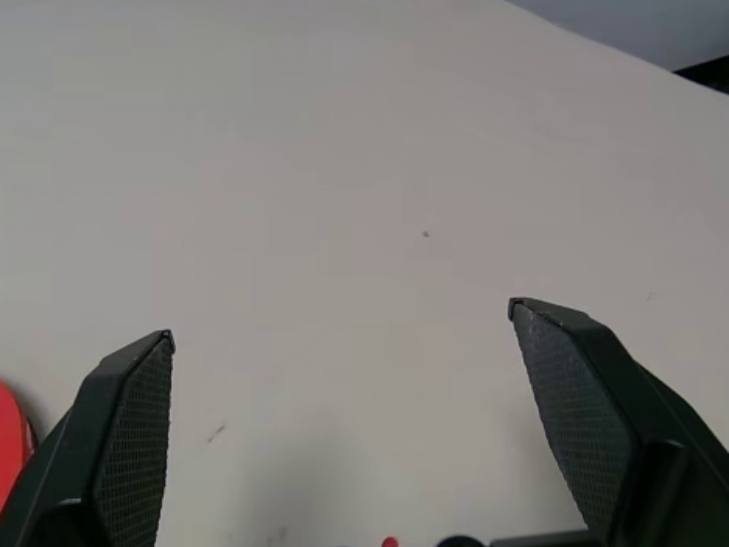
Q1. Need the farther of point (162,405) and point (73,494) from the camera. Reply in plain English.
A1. Of the two, point (162,405) and point (73,494), the farther is point (162,405).

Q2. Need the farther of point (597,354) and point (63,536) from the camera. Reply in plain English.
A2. Of the two, point (597,354) and point (63,536), the farther is point (597,354).

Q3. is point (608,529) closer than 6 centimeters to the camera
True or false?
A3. false

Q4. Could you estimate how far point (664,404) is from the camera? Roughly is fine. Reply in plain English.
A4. The image puts point (664,404) at a depth of 9 centimeters.

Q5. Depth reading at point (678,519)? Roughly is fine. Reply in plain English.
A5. The depth of point (678,519) is 8 centimeters.

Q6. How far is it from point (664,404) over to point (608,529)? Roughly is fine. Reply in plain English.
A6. Point (608,529) lies at a distance from point (664,404) of about 2 centimeters.

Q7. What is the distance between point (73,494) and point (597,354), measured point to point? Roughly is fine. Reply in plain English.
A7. The 3D distance between point (73,494) and point (597,354) comes to 8 centimeters.

